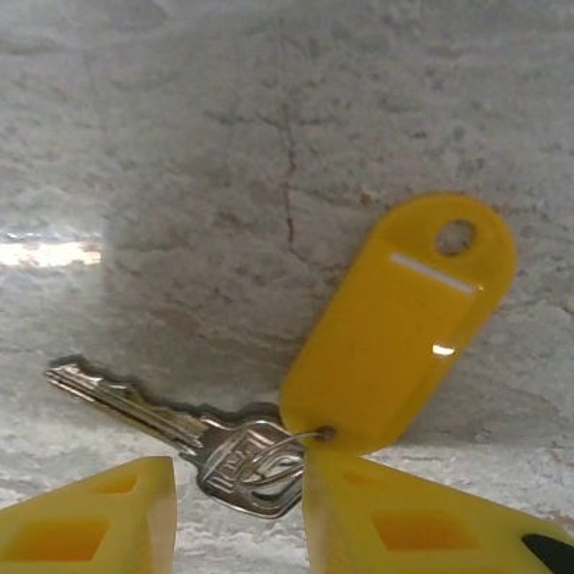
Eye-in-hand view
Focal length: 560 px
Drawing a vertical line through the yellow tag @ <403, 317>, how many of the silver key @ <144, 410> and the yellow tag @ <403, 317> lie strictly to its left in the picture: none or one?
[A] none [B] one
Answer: [B]
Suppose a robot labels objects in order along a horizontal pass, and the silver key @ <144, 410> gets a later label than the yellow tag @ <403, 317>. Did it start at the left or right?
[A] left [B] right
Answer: [B]
